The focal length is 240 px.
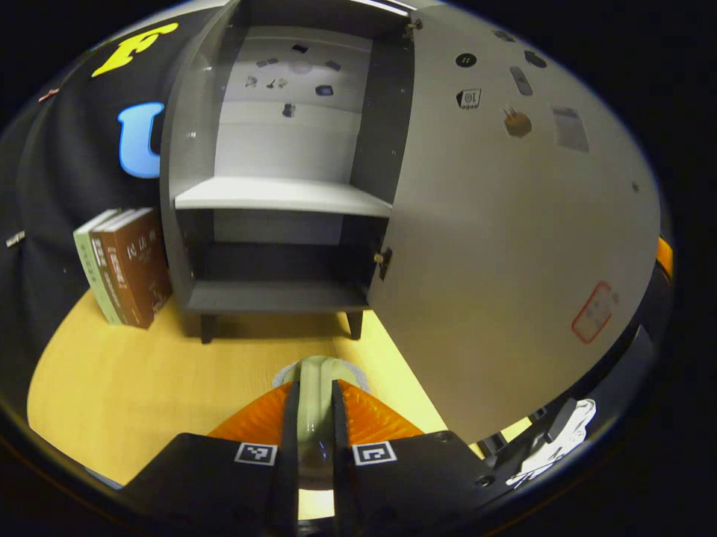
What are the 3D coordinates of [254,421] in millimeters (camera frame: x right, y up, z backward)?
(-38, -71, -72)

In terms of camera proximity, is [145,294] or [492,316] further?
[145,294]

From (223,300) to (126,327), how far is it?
0.304 metres

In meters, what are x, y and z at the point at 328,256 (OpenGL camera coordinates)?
(-0.076, 0.033, -0.600)

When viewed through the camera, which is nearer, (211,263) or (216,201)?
(216,201)

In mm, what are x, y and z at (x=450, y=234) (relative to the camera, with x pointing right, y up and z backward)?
(111, 45, -267)

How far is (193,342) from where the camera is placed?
0.387 meters

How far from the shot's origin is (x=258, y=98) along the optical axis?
40.0 centimetres

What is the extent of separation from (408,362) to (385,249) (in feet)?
0.692

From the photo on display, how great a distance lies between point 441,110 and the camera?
0.239 m

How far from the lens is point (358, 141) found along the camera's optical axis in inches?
20.86

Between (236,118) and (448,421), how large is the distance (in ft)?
2.498

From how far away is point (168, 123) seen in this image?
0.176 metres

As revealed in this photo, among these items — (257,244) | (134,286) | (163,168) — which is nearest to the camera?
(163,168)

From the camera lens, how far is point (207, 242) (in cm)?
46.8

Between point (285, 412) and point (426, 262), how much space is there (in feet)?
0.878

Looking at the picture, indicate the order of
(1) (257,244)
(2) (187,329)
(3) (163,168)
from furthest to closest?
(1) (257,244), (2) (187,329), (3) (163,168)

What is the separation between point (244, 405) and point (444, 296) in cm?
36.7

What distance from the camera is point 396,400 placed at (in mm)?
397

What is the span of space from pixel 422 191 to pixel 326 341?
392 millimetres

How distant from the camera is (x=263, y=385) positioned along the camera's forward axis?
1.172 ft

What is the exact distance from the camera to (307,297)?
1.431ft

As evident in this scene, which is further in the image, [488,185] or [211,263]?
[211,263]
